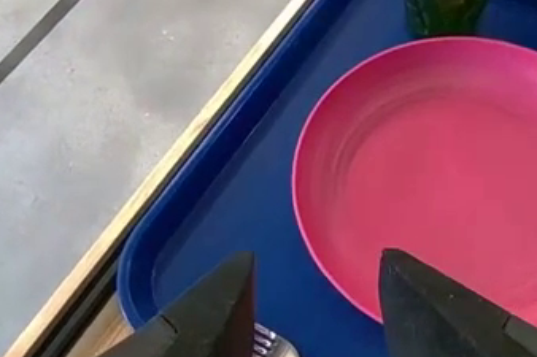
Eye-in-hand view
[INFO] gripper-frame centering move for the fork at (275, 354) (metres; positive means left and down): (0.012, 0.189)
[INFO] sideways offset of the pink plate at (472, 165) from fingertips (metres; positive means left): -0.145
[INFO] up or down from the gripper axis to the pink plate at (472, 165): down
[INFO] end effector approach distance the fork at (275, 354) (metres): 0.215
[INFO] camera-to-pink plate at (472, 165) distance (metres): 0.410
